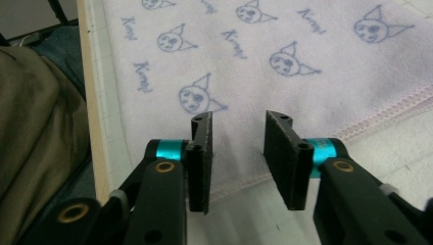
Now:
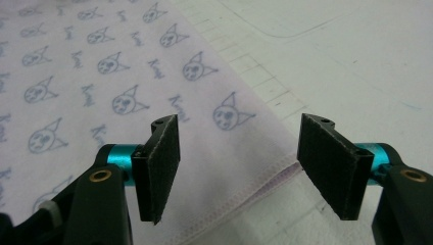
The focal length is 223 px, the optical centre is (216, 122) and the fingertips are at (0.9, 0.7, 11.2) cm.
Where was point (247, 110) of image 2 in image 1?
[401, 22]
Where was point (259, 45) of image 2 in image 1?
out of view
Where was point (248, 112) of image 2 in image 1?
[403, 24]
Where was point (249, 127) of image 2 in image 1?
[406, 37]
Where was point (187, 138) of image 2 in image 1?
[327, 48]
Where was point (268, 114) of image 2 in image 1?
[431, 25]
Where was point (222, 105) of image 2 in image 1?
[364, 19]
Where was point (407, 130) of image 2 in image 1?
out of view
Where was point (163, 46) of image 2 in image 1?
out of view
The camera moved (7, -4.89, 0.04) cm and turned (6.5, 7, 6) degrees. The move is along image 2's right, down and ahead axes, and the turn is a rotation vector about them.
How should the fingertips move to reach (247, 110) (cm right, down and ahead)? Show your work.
Match in image 1: (401, 22)
Lens distortion: small
Corrected for the turn = (401, 22) rotated by (-6.5, -7, -6) degrees = (344, 43)
Parallax in x = 344 - 247 = 97 px
Pixels from centre = 344 - 216 = 128 px
Depth = (focal length * move right - pixels from centre * move ahead) / parallax = (223 * 7 - 128 * 0.04) / 97 = (1561 - 5.12) / 97 = 1555.88 / 97 = 16.0 cm
Right of the camera = (x - centre x) * depth / focal length = (247 - 216) * 16.0 / 223 = 2.2 cm
Down from the camera = (y - centre y) * depth / focal length = (110 - 122) * 16.0 / 223 = -0.9 cm
From the fingertips = (right, down, depth) - fingertips = (2.2, -0.9, 16.0) - (0.9, 0.7, 11.2) = (1.3, -1.6, 4.8) cm
Between the fingers? no
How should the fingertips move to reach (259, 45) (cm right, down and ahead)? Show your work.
Match in image 1: out of view, so can't triangulate
Depth ≈ 21.3 cm
Right of the camera = (x - centre x) * depth / focal length = (259 - 216) * 21.3 / 223 = 4.1 cm
Down from the camera = (y - centre y) * depth / focal length = (45 - 122) * 21.3 / 223 = -7.4 cm
From the fingertips = (right, down, depth) - fingertips = (4.1, -7.4, 21.3) - (0.9, 0.7, 11.2) = (3.2, -8.1, 10.1) cm
Between the fingers? no
